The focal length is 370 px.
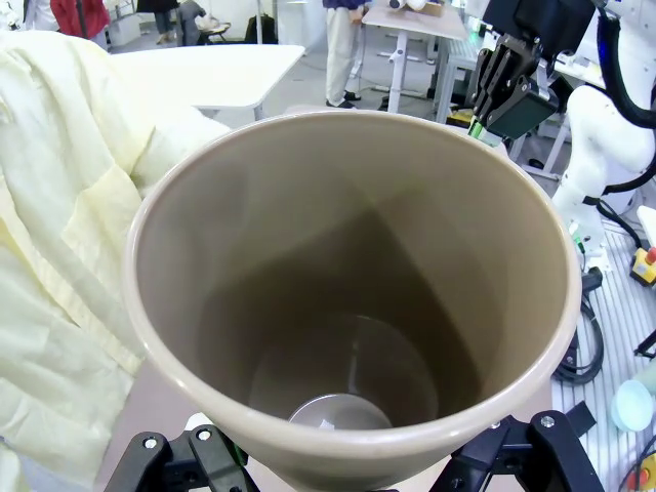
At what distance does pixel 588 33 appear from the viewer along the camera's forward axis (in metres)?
1.492

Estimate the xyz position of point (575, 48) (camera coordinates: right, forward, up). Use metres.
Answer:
(0.179, 0.197, 0.147)

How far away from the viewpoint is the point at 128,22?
4366 millimetres

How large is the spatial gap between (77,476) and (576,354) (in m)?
0.903

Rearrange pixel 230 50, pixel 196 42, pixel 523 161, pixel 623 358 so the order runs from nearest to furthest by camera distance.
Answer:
1. pixel 623 358
2. pixel 230 50
3. pixel 523 161
4. pixel 196 42

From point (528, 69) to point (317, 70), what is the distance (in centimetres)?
353.5

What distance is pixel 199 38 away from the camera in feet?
10.305

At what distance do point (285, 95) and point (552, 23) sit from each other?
3.023m

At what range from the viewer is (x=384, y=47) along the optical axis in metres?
3.864

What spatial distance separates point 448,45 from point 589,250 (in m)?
1.791

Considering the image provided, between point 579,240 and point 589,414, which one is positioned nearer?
point 589,414

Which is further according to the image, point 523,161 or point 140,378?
point 523,161

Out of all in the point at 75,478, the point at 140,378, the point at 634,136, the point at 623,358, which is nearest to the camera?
the point at 75,478

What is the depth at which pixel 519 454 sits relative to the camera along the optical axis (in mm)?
83

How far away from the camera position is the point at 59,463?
0.322 m

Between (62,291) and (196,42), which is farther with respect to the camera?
(196,42)

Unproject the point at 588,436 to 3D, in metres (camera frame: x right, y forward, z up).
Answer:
(0.504, 0.528, -0.354)

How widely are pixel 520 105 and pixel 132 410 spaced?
0.548 meters

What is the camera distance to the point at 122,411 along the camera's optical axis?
42.3 cm

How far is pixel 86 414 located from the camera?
376mm

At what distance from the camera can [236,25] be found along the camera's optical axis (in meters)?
3.673

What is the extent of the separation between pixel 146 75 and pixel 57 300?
1223 mm

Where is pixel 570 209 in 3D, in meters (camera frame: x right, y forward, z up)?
(0.595, 0.774, 0.105)
